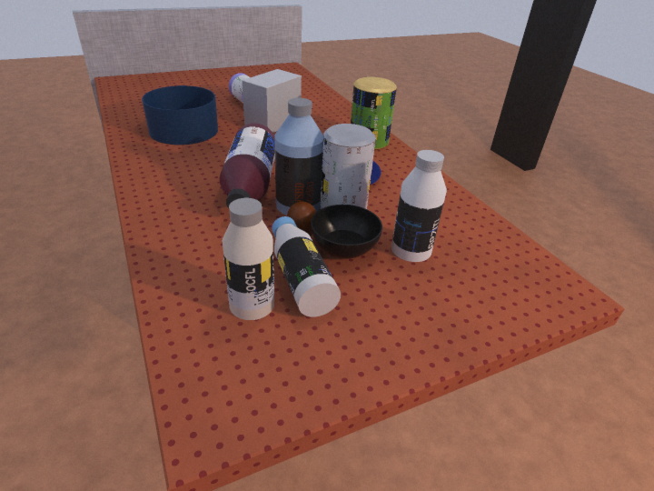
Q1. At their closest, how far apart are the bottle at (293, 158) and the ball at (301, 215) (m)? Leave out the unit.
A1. 0.009

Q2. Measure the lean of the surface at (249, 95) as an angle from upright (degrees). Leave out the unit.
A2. 0

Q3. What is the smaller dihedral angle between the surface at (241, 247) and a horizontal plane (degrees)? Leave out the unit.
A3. 65

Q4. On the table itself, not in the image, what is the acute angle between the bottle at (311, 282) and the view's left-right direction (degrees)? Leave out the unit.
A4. 70

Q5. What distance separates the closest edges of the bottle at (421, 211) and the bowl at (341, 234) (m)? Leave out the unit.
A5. 0.017

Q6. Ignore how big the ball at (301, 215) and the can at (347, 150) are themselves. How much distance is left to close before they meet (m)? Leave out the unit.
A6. 0.019

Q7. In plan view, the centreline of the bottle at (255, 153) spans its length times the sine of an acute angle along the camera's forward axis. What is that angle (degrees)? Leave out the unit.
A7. 90

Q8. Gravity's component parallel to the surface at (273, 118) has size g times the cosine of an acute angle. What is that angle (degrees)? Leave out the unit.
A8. 0

